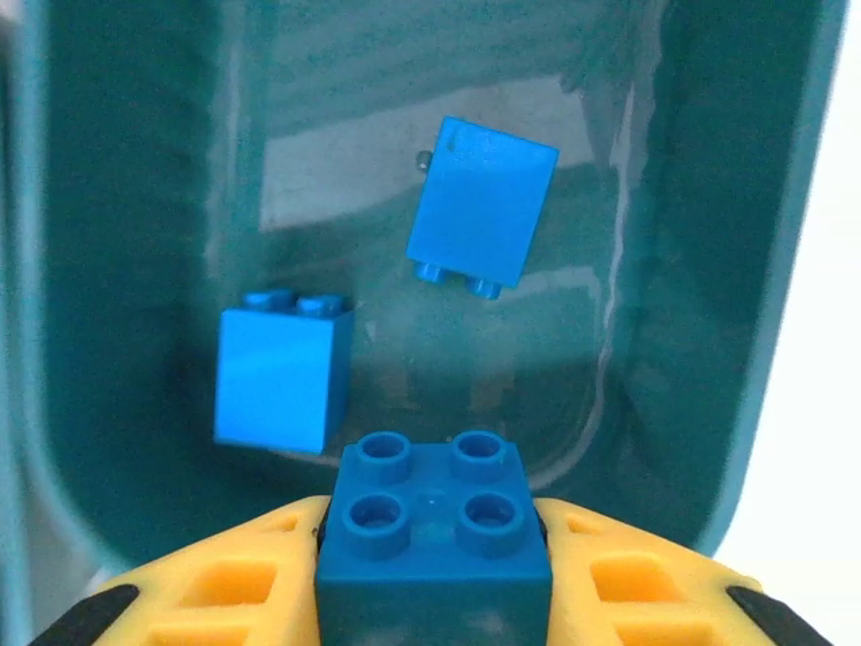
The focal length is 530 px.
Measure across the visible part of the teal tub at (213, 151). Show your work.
Physical size ~ 16.6 cm
Edges: (15, 285), (786, 285)
Size in the image = 786 - 15 = 771 px
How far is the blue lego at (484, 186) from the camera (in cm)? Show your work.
Physical size ~ 3.8 cm
Edges: (459, 272), (501, 133)
Size in the image = sqrt((501 - 459)**2 + (272 - 133)**2) = 145 px
Depth = focal length * physical size / size in the image = 530 * 3.8 / 145 = 13.9 cm
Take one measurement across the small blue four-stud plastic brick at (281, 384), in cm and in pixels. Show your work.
Physical size ~ 4.9 cm
Edges: (277, 450), (289, 291)
Size in the image = sqrt((289 - 277)**2 + (450 - 291)**2) = 159 px
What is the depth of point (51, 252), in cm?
11.6
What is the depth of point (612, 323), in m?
0.17
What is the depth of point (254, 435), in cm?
15.1
